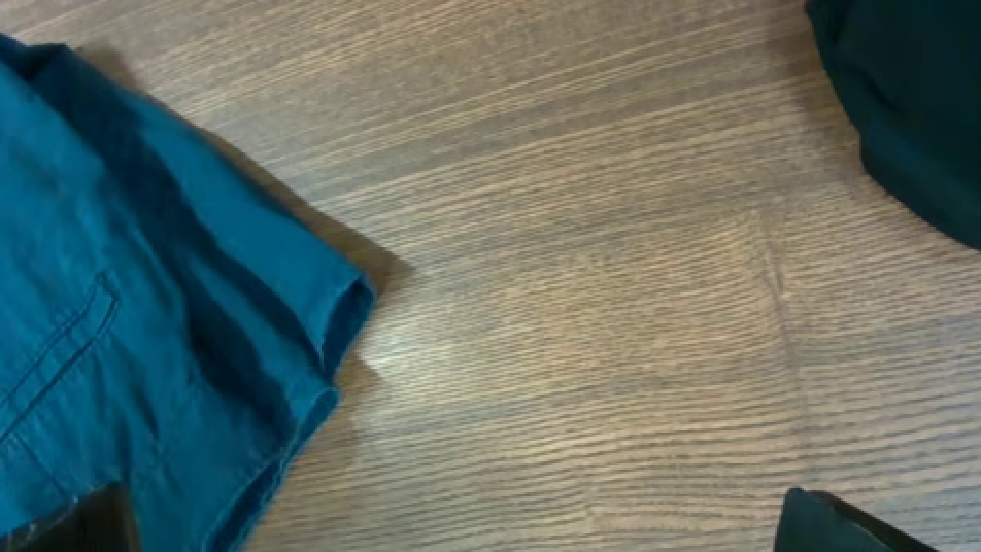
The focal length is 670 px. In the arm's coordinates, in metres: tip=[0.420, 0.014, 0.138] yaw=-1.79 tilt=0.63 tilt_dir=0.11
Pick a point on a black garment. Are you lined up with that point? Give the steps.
Black garment: at (975, 27)
Where the gripper would land, going straight down: (571, 440)
Gap right in the picture: about 0.127 m
Gap up in the picture: about 0.126 m
Picture right, in the arm's axes = (cos(yaw), sin(yaw)) = (cos(-1.79), sin(-1.79)) = (-0.217, -0.976)
Picture up, in the arm's axes = (-sin(yaw), cos(yaw)) = (0.976, -0.217)
Move = gap right * picture right + gap up * picture up = 0.127 * (-0.217, -0.976) + 0.126 * (0.976, -0.217) = (0.095, -0.151) m
Goal = tip + move = (0.420, 0.014) + (0.095, -0.151) = (0.515, -0.137) m
Distance to move = sqrt(0.095^2 + (-0.151)^2) = 0.178 m
Lined up (within 0.02 m)? 0.178 >= 0.02, so no
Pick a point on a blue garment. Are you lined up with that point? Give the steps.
Blue garment: at (91, 316)
Where the gripper would land, going straight down: (571, 440)
Gap right in the picture: about -0.195 m
Gap up in the picture: about 0.046 m
Picture right, in the arm's axes = (cos(yaw), sin(yaw)) = (cos(-1.79), sin(-1.79)) = (-0.217, -0.976)
Picture up, in the arm's axes = (-sin(yaw), cos(yaw)) = (0.976, -0.217)
Move = gap right * picture right + gap up * picture up = -0.195 * (-0.217, -0.976) + 0.046 * (0.976, -0.217) = (0.087, 0.180) m
Goal = tip + move = (0.420, 0.014) + (0.087, 0.180) = (0.507, 0.194) m
Distance to move = sqrt(0.087^2 + 0.180^2) = 0.200 m
Lined up (within 0.02 m)? 0.200 >= 0.02, so no
